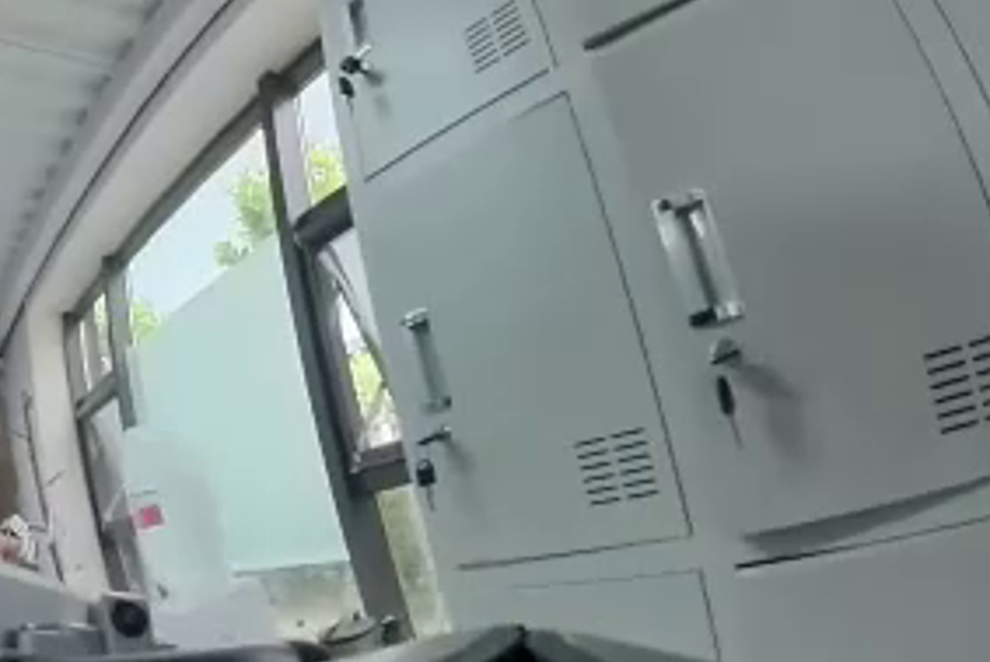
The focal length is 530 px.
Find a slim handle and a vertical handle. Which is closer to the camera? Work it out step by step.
Slim handle: at (683, 215), depth ≈ 40.1 cm
Vertical handle: at (411, 323), depth ≈ 54.7 cm
Depths: 40.1 < 54.7
Closer to the camera: slim handle
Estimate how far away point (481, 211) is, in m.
0.510
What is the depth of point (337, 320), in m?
1.671
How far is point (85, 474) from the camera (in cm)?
276.2
